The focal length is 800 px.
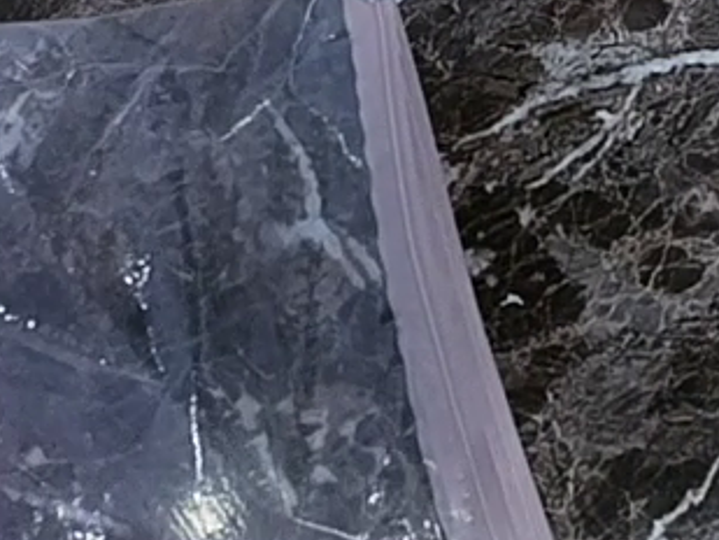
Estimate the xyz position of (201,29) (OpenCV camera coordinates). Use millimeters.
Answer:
(-55, -80, 258)

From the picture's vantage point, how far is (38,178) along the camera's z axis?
0.253 meters

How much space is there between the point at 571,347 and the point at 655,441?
1.46 inches

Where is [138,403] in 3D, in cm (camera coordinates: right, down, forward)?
(-7.0, 4.2, 24.2)

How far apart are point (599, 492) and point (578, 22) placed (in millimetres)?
144

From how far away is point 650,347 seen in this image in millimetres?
220

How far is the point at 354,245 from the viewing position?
239 mm

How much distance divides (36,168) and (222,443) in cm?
10.9

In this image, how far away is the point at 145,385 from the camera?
244 mm

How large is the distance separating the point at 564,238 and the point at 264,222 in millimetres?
91

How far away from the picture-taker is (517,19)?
239 mm

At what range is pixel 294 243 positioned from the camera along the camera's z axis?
24.3 cm

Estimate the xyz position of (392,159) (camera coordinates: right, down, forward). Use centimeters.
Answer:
(1.0, -3.3, 24.0)

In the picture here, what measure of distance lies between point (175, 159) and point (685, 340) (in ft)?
0.549

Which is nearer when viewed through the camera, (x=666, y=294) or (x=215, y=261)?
(x=666, y=294)

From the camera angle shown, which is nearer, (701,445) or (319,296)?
(701,445)

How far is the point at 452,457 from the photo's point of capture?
224 millimetres

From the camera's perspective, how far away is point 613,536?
0.214 meters

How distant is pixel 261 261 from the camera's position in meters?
0.245

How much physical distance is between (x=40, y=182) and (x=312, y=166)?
9.3 centimetres
